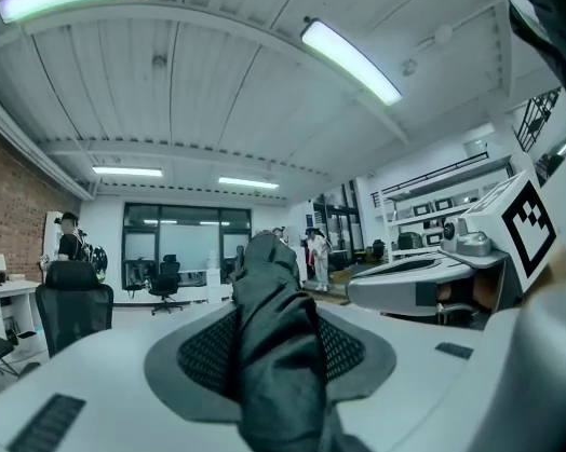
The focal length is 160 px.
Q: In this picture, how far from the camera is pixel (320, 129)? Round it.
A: 229 centimetres
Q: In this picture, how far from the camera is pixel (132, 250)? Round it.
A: 307 centimetres
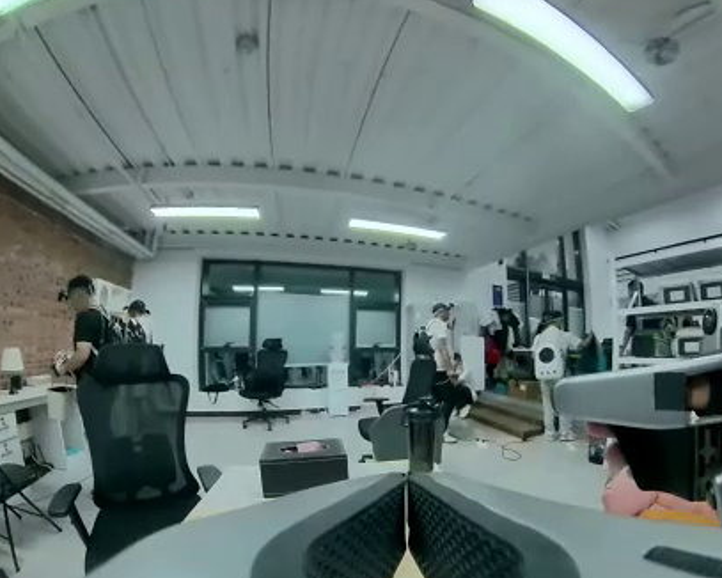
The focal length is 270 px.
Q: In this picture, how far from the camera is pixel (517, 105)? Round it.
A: 171 centimetres
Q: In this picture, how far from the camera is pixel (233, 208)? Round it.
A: 280 centimetres
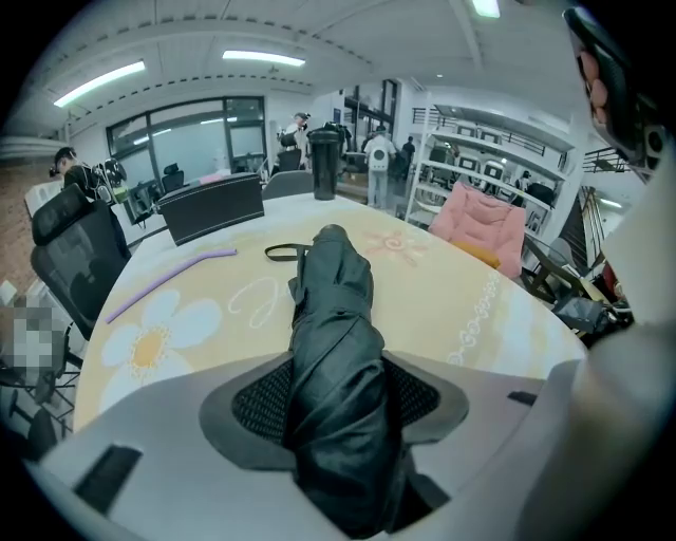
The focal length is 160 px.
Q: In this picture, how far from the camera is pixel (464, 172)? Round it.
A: 154 centimetres
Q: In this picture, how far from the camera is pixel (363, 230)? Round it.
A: 29 centimetres
